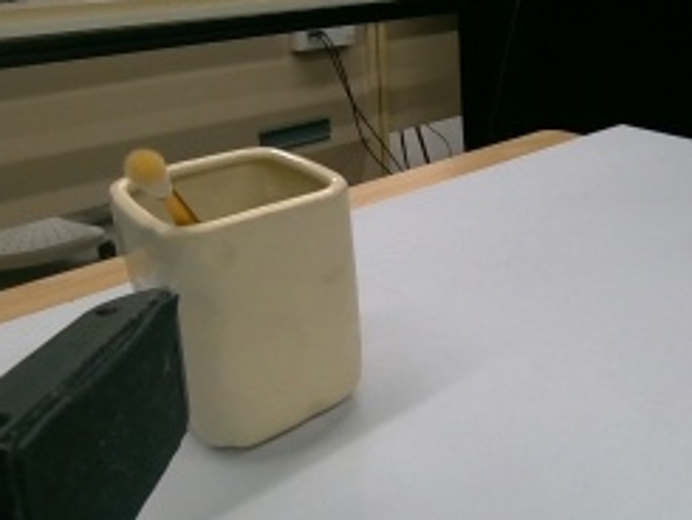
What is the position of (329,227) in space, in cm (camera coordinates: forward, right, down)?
(24.4, -0.6, -1.3)

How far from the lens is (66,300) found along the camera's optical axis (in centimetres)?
44.3

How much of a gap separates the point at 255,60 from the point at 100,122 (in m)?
0.388

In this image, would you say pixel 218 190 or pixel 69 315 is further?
pixel 69 315

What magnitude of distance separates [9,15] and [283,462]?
1227 millimetres

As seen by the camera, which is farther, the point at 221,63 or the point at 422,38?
the point at 422,38

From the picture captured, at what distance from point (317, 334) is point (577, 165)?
1.344ft

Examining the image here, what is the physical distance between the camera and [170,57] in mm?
1411

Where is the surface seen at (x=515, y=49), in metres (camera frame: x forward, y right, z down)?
(1.493, 0.421, -0.520)

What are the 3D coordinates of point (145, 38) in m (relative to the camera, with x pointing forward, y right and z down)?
(1.069, -0.333, -0.372)

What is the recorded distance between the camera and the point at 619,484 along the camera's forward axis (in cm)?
23.0

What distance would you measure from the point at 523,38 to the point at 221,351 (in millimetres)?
1455

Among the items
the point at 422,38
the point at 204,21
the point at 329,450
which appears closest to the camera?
the point at 329,450

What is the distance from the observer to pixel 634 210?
0.467m

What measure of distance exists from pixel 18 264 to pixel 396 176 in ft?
4.819

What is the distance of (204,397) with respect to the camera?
0.824ft

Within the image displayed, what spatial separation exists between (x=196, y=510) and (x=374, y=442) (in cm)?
7.6

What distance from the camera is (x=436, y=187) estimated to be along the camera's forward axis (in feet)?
1.796

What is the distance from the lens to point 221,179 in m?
0.292

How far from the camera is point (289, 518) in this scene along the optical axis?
0.234m

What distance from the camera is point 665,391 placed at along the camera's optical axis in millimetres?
276

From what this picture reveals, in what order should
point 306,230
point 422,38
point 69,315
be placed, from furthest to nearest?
point 422,38
point 69,315
point 306,230

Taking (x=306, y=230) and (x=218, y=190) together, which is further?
(x=218, y=190)
